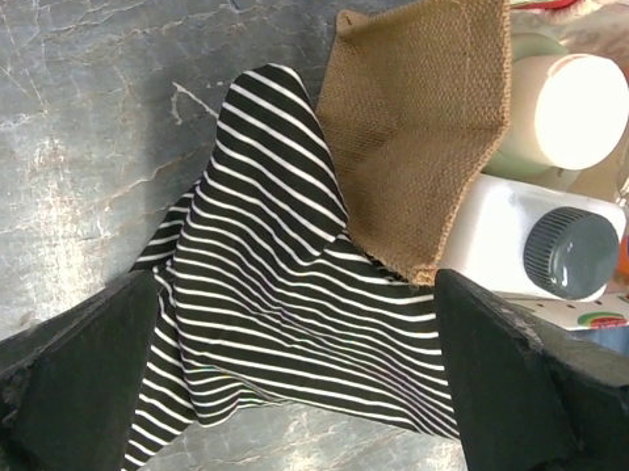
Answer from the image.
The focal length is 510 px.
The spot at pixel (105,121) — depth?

approximately 29.8 centimetres

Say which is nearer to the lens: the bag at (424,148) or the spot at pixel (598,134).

the spot at pixel (598,134)

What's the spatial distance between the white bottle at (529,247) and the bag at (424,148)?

approximately 7.3 centimetres

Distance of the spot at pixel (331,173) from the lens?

approximately 23.8 centimetres

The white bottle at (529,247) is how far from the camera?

approximately 20.1 centimetres

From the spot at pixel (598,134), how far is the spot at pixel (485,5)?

approximately 7.1 centimetres

